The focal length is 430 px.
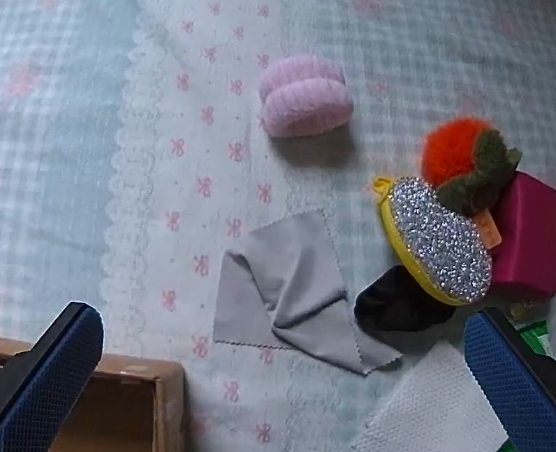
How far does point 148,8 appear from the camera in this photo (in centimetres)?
37.0

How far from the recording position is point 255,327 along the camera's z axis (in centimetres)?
31.1

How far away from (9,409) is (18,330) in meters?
0.274

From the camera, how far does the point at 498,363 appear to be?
0.093 m

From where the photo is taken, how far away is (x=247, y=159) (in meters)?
0.342

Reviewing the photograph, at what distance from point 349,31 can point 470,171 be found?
0.607 feet

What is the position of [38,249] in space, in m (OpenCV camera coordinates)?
(-0.194, 0.023, 0.310)

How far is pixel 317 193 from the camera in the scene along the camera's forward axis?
1.116ft

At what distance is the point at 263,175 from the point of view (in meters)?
0.341

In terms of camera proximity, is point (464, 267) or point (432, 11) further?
point (432, 11)

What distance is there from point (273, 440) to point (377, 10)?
0.406 meters

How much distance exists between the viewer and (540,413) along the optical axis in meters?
0.071

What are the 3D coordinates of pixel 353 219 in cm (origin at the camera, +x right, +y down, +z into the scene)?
(5.9, -0.5, 33.8)

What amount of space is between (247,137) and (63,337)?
0.896 ft

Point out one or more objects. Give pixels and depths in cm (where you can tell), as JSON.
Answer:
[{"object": "white mesh cloth", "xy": [428, 427]}, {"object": "orange-green pompom", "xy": [468, 165], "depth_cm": 29.9}, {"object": "grey cloth", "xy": [294, 293], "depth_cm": 31.7}, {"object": "blue-and-pink checked sheet", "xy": [5, 93], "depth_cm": 33.7}, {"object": "pink plush ball", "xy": [305, 103], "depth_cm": 30.6}, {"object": "magenta pouch", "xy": [529, 237], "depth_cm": 29.7}]

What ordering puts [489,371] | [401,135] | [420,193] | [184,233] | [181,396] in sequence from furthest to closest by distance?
1. [401,135]
2. [184,233]
3. [420,193]
4. [181,396]
5. [489,371]

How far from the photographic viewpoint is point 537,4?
1.381ft

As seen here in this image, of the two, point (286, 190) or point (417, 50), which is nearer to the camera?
point (286, 190)
